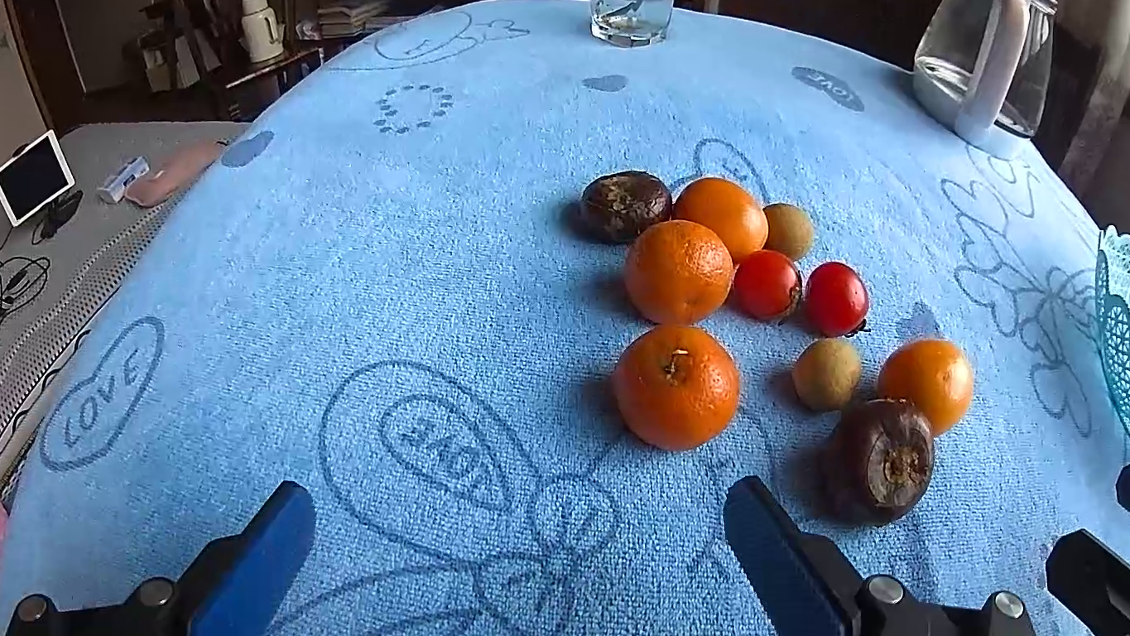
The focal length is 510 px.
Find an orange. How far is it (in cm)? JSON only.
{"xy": [677, 383], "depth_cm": 13.7}
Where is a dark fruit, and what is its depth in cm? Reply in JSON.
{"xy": [879, 447], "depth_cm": 12.4}
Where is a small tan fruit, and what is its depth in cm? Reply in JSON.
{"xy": [829, 368], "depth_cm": 14.9}
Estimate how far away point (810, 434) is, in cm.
15.5
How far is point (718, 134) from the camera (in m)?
0.27
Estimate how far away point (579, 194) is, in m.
0.24
